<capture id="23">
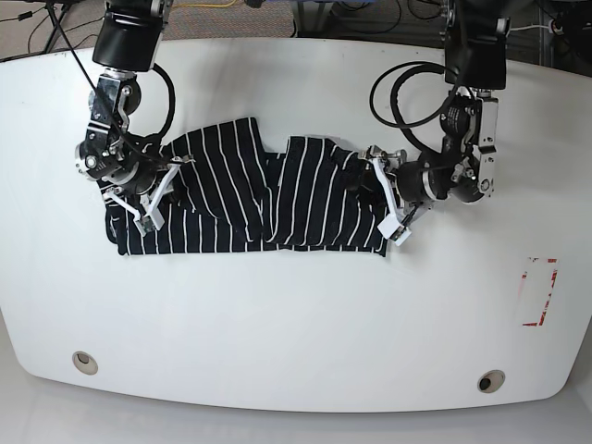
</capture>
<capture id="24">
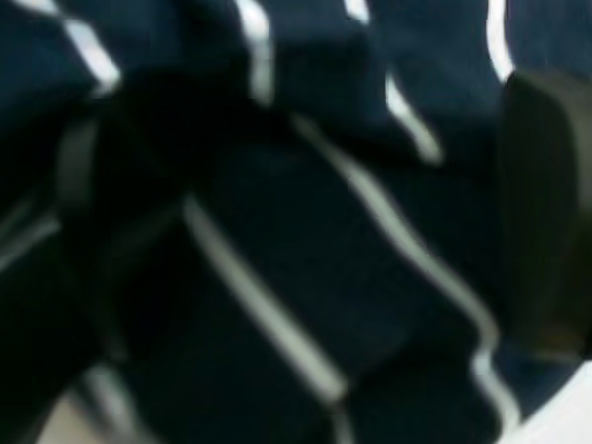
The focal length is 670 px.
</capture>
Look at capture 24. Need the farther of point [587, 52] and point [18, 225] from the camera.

point [587, 52]

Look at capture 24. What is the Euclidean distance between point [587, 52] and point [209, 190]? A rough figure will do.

about 8 cm

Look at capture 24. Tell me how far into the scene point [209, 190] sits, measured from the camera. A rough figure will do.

about 11 cm

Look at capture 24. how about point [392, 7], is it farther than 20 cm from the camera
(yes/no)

no

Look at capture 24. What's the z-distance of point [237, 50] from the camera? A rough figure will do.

about 10 cm

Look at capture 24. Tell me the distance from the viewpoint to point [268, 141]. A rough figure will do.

about 11 cm

